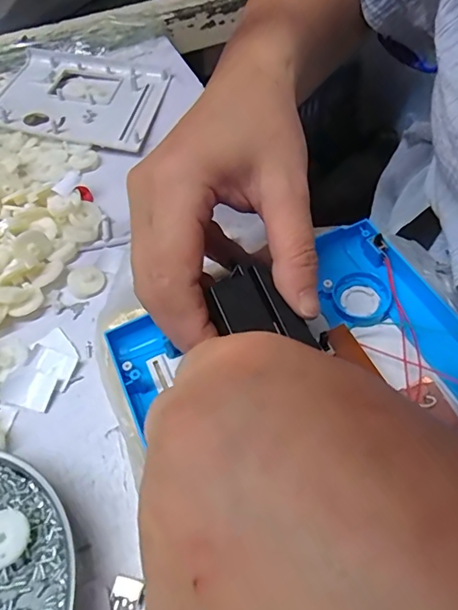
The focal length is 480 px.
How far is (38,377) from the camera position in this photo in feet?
0.914

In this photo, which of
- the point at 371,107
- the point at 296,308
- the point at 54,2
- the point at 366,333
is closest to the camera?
the point at 296,308

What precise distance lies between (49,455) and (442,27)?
302 mm

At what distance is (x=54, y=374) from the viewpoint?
11.01 inches

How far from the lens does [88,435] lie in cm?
26.6

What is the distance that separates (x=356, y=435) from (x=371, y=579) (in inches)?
1.03

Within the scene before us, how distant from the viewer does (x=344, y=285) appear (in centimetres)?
26.9

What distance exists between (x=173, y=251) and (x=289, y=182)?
59 mm

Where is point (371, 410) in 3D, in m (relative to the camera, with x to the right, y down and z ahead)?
(0.031, 0.023, 0.108)

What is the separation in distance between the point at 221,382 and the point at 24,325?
0.721 feet

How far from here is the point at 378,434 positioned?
0.103 m

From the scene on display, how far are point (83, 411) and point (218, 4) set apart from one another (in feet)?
1.520

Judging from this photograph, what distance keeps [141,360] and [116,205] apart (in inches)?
6.26

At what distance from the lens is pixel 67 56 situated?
0.458 metres

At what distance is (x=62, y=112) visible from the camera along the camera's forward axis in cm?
41.0

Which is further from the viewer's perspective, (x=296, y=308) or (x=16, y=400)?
(x=16, y=400)

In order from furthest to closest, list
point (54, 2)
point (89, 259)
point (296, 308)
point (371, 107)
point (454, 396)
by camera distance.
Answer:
1. point (371, 107)
2. point (54, 2)
3. point (89, 259)
4. point (454, 396)
5. point (296, 308)

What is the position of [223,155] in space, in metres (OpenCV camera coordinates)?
(-0.002, -0.062, 0.193)

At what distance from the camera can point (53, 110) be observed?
0.411 meters

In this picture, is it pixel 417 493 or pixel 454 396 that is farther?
pixel 454 396

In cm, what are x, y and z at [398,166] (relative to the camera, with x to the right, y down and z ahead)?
(15.5, -12.7, 43.0)

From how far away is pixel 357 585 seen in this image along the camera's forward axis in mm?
89

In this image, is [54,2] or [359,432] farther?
[54,2]
